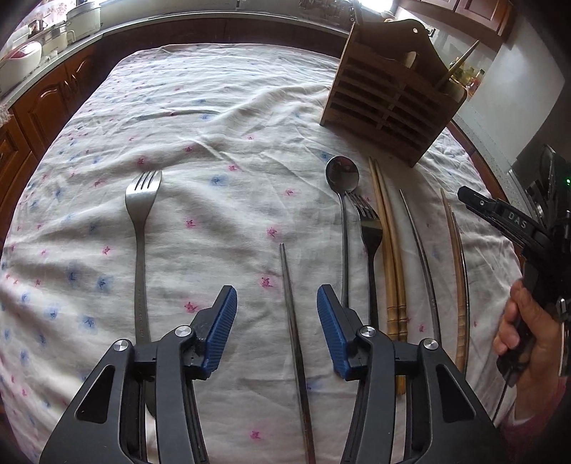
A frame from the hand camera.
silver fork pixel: (x=141, y=228)
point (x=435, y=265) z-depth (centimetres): 17.4
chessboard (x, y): chessboard not visible
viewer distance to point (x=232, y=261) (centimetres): 14.0
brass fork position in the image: not found
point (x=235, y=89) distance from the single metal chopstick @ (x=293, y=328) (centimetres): 28.8
